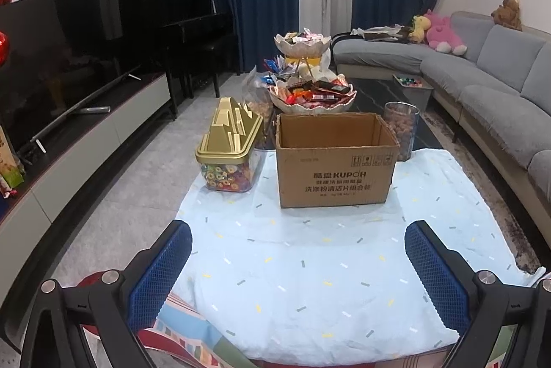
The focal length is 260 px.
Q1. Give your best guess for how wide the cardboard box at (337, 159) is.
(a) 87.4 centimetres
(b) 44.7 centimetres
(c) 22.9 centimetres
(d) 170.7 centimetres
A1. (c) 22.9 centimetres

Q2. Estimate how far from the lens the light blue cloth at (316, 287) is.
(a) 38.7 centimetres
(b) 69.7 centimetres
A2. (a) 38.7 centimetres

Q3. how far apart the light blue cloth at (316, 287) and the cardboard box at (337, 159)
(a) 23.2 centimetres
(b) 12.7 centimetres
A3. (a) 23.2 centimetres

